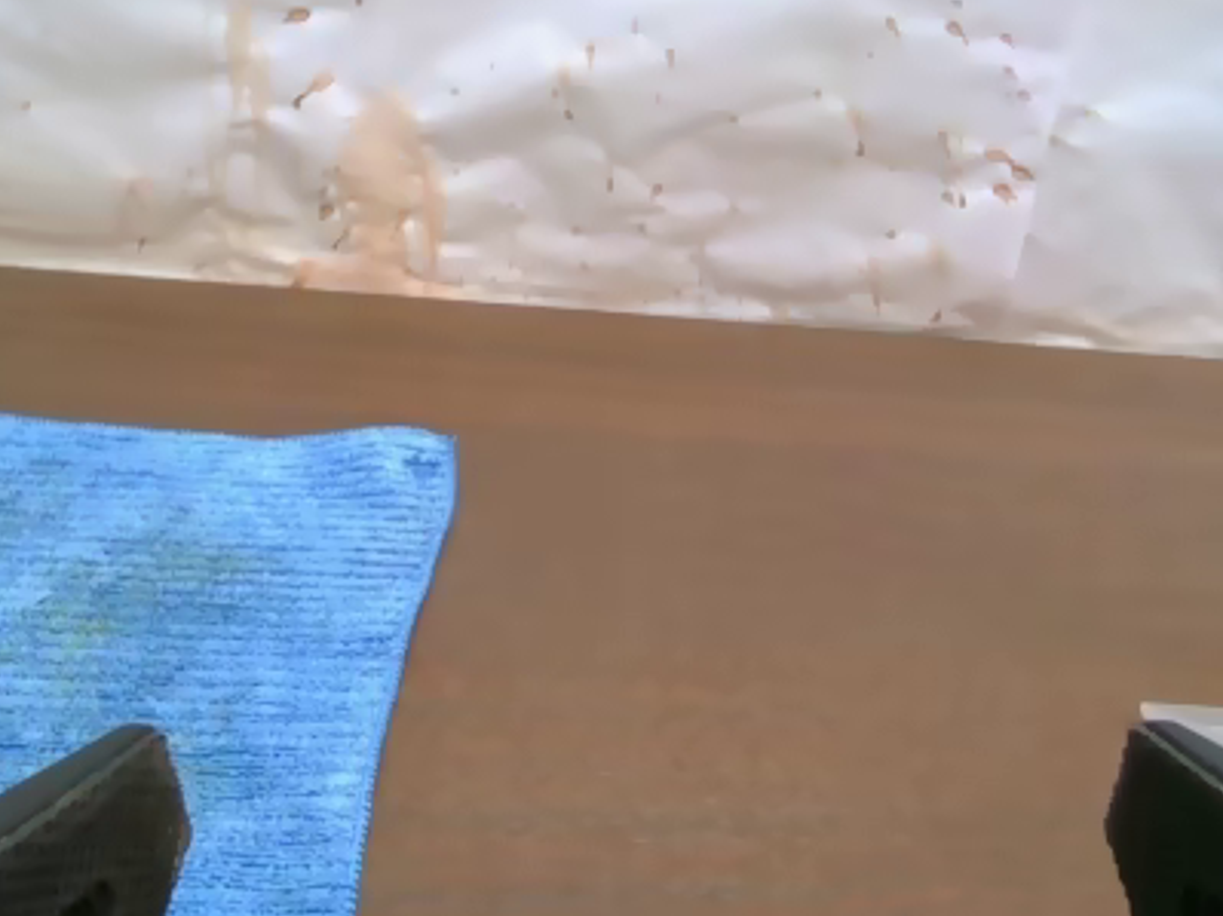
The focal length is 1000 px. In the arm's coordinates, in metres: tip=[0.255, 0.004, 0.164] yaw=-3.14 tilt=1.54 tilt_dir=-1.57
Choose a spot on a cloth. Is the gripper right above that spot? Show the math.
Cloth: pixel (35, 601)
Going straight down, the gripper lands: below the picture
Error right in the picture: about -0.201 m
Error up in the picture: about 0.189 m
Picture right, in the arm's axes = (cos(yaw), sin(yaw)) = (cos(-3.14), sin(-3.14)) = (-1.000, -0.002)
Picture up, in the arm's axes = (-sin(yaw), cos(yaw)) = (0.002, -1.000)
Move = error right * picture right + error up * picture up = -0.201 * (-1.000, -0.002) + 0.189 * (0.002, -1.000) = (0.201, -0.189) m
Target = tip + move = (0.255, 0.004) + (0.201, -0.189) = (0.456, -0.185) m
Length of the move = sqrt(0.201^2 + (-0.189)^2) = 0.276 m
Lined up (within 0.02 m)? 0.276 >= 0.02, so no
